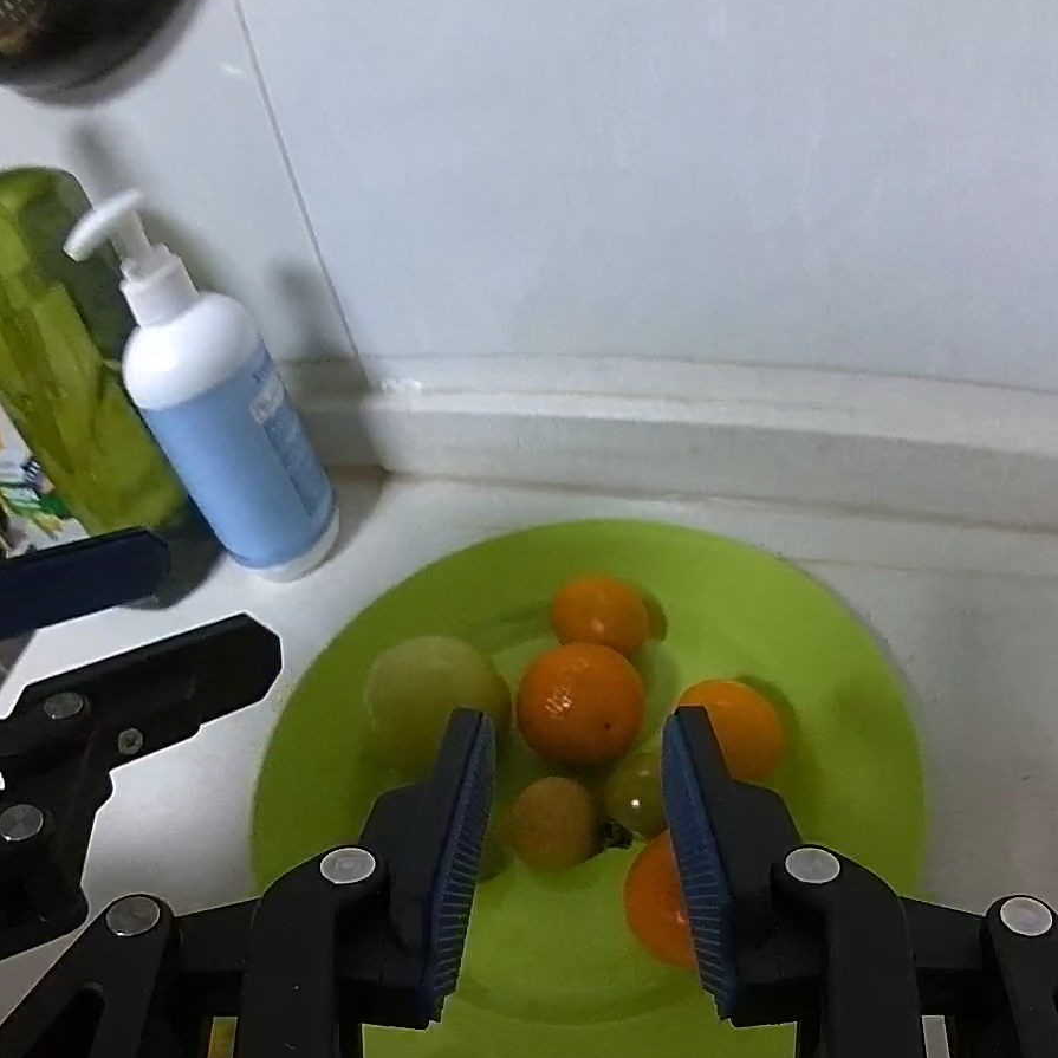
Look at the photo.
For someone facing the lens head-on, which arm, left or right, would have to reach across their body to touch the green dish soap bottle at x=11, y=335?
Left.

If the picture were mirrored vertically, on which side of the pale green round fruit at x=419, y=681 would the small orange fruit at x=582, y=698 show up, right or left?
Right.

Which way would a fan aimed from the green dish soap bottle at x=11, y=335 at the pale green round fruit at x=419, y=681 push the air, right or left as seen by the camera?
Right.

